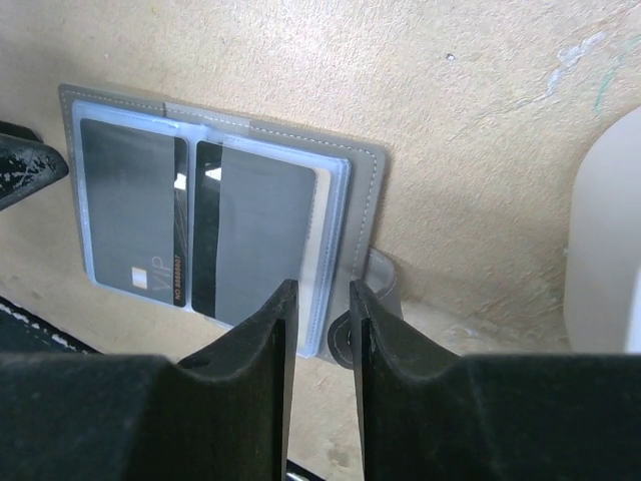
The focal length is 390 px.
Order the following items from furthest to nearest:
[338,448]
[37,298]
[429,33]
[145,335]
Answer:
[37,298], [145,335], [338,448], [429,33]

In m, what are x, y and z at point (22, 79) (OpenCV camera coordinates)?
(-0.157, -0.086, 0.200)

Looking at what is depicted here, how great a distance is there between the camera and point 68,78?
0.190 metres

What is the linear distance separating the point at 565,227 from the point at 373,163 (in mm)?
73

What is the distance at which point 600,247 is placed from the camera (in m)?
0.114

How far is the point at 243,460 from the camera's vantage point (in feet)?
0.218

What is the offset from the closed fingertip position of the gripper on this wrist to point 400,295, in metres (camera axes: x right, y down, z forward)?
(0.033, 0.005, 0.020)

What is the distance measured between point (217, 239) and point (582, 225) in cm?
15.0

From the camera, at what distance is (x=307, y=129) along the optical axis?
0.158 metres

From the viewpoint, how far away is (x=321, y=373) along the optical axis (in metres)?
0.200

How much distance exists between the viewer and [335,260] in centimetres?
17.4

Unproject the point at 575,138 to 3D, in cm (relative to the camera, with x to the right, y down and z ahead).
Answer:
(8.2, -3.5, 12.8)

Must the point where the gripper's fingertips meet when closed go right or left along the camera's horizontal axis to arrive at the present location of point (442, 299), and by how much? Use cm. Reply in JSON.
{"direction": "right", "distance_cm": 4.9}

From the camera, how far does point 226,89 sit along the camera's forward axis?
0.539ft

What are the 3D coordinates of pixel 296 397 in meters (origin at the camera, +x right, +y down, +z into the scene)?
(-0.016, 0.081, 0.211)

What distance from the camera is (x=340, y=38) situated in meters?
0.143

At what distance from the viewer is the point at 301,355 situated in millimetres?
198

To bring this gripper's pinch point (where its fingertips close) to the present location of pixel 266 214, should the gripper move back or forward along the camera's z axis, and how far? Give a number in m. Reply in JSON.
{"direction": "forward", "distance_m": 0.028}

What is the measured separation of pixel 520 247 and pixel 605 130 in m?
0.046

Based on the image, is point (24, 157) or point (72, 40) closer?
point (24, 157)

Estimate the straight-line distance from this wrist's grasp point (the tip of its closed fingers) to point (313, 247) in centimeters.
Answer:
3.1

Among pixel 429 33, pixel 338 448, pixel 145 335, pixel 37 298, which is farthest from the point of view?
pixel 37 298

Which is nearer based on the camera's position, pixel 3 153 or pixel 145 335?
pixel 3 153

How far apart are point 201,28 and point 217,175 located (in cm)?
6.0

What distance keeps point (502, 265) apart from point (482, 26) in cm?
8.4

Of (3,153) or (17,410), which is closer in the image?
(17,410)

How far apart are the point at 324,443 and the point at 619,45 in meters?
0.216
